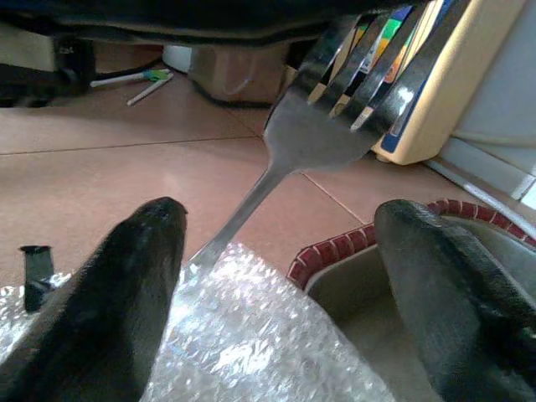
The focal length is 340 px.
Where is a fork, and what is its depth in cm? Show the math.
Pixel: (307, 137)
Edges: (281, 97), (362, 155)
Apparent size = sqrt((362 - 281)^2 + (155 - 97)^2) = 100 px
Physical size ≈ 3.0 cm
Depth = focal length * physical size / apparent size = 340 * 3.0 / 100 = 10.2 cm
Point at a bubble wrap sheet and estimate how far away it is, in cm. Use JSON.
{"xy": [246, 338], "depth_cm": 14.8}
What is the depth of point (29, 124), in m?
0.322
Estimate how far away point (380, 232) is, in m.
0.101
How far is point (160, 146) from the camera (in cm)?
33.8
